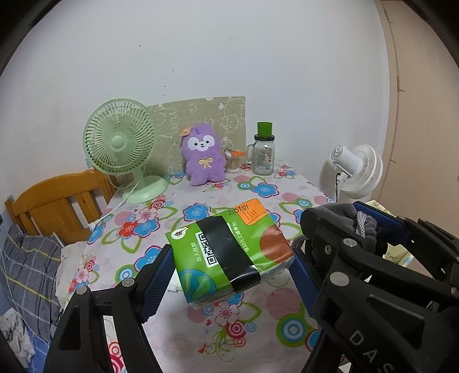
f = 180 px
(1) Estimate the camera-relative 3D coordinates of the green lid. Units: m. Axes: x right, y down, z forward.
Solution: [0.108, -0.243, 0.547]
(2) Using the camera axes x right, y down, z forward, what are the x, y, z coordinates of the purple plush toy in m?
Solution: [-0.081, -0.118, 0.561]
